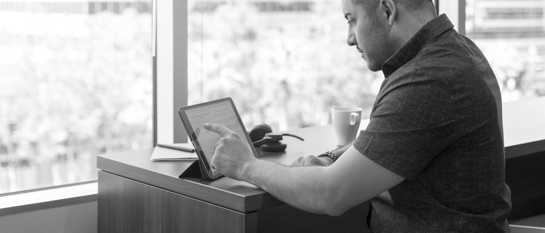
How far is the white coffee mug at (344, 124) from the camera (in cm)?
173.9
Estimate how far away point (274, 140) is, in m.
1.669
